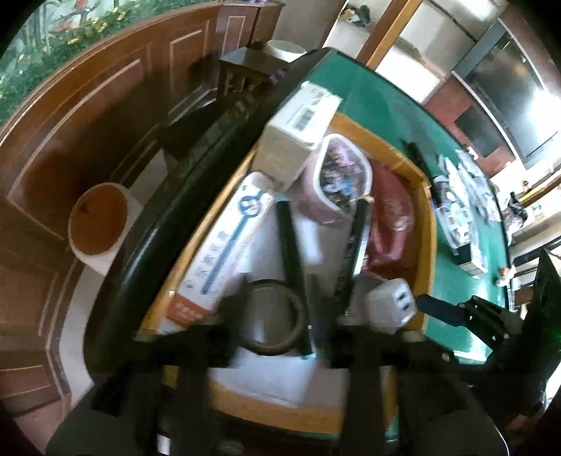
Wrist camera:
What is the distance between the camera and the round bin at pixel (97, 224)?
Around 48.0 centimeters.
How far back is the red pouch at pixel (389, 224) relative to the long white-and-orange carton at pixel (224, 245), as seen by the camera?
Around 4.9 centimeters.
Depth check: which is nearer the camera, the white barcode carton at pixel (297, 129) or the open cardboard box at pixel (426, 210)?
The white barcode carton.
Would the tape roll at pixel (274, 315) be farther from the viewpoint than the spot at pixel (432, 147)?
No.
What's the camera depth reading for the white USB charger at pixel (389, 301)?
Around 15.5 centimeters.
